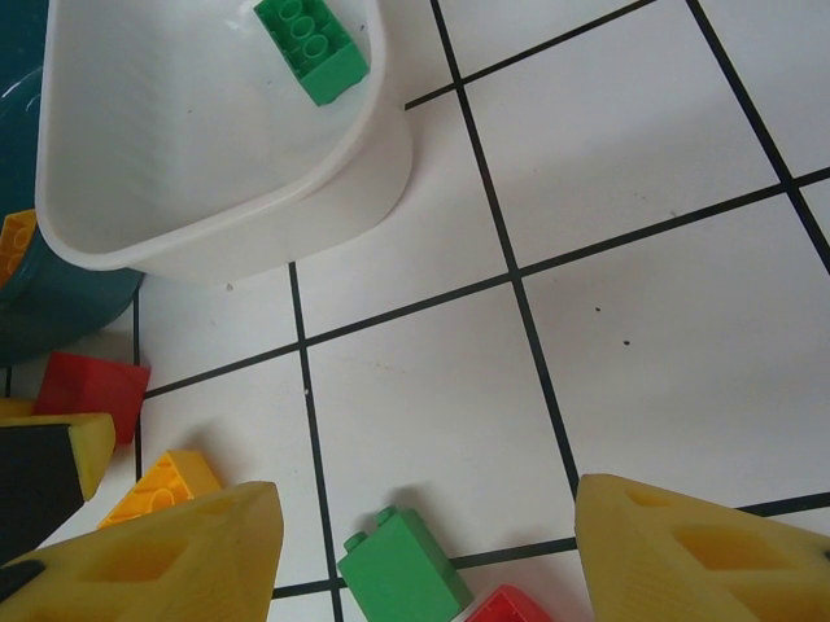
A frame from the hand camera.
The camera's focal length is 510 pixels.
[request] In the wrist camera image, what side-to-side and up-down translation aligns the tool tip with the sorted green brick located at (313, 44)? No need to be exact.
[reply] 0.05 metres left and 0.08 metres up should do it.
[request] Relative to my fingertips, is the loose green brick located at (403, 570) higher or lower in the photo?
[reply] In the photo, the loose green brick located at (403, 570) appears lower than the fingertips.
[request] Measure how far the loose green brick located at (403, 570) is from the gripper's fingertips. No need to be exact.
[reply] The fingertips are 0.10 metres from the loose green brick located at (403, 570).
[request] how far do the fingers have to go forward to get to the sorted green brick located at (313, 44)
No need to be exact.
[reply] Looks like 0.21 metres.
